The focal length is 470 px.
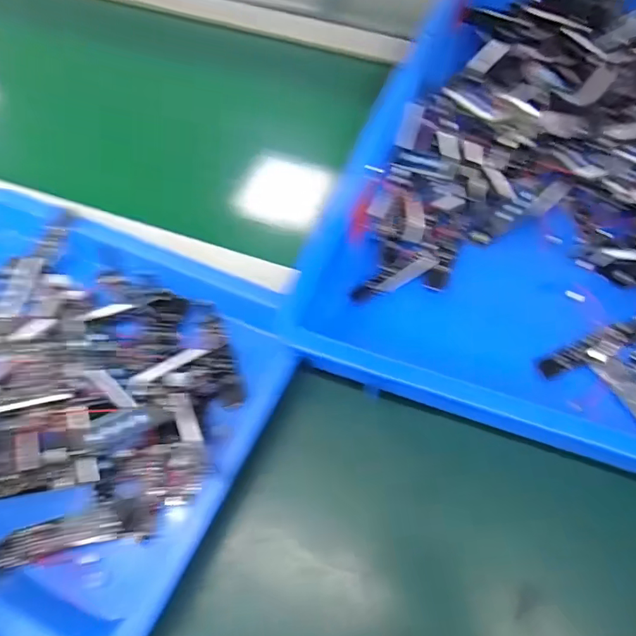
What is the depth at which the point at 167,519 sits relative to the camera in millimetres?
320

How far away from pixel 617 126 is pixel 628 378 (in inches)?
9.80

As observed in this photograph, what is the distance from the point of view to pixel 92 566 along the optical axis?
31.9cm

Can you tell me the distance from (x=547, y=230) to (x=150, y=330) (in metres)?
0.340

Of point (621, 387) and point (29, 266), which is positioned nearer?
point (621, 387)

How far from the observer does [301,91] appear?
1073mm

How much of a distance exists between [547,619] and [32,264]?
0.490 metres

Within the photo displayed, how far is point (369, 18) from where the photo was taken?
72.2 cm

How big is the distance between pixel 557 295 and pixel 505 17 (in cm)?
33.8

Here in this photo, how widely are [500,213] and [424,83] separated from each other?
14.3cm

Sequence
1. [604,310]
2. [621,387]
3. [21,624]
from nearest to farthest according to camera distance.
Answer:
[21,624]
[621,387]
[604,310]

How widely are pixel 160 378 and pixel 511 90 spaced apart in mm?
403

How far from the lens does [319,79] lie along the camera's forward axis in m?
1.045

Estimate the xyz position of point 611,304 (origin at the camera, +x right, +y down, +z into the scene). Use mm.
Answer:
(243, -10, 365)

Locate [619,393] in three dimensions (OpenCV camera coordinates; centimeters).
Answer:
(22.4, 5.7, 32.3)

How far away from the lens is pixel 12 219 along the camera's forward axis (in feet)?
1.534

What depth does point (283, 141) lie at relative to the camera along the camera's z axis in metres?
1.149

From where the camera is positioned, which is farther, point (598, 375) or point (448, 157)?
point (448, 157)

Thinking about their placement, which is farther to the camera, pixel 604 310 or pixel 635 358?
pixel 604 310

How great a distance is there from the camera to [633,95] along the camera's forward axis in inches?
16.62

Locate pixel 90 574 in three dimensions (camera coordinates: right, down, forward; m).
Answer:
(-0.142, 0.166, 0.314)

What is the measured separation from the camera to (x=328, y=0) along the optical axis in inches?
29.03

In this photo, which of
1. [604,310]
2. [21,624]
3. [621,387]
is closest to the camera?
[21,624]
